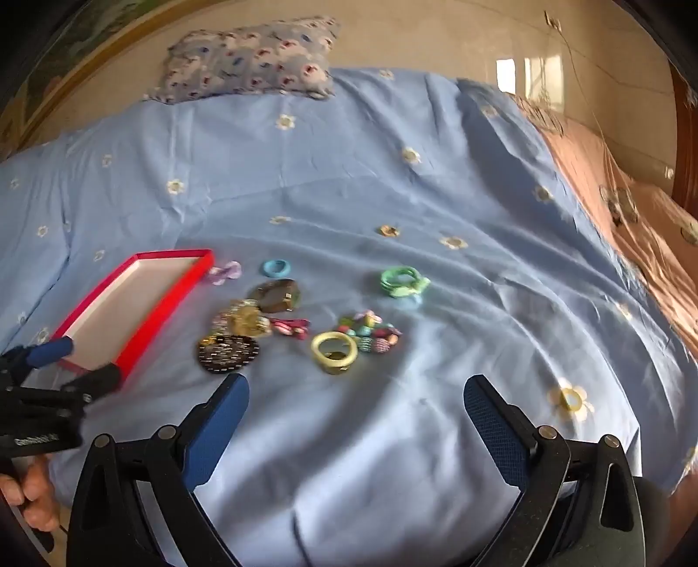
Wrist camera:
depth from camera for the spot at pixel x=236, y=209 -> approximately 57.4 cm
Would you say the spot at pixel x=477, y=476 lies more than 8 cm from where the camera is? -> yes
Which sits closer to the camera, the spot at pixel x=332, y=370 or the spot at pixel x=340, y=133, in this frame? -> the spot at pixel x=332, y=370
Give me the direct distance from the spot at pixel x=340, y=133 to the spot at pixel x=236, y=209. -> approximately 31.7 cm
Quick check: how far is the spot at pixel x=477, y=476 from the spot at pixel x=470, y=198? -> approximately 57.8 cm
how far away is the spot at pixel x=176, y=155 from the camera in this shot -> approximately 52.1 cm
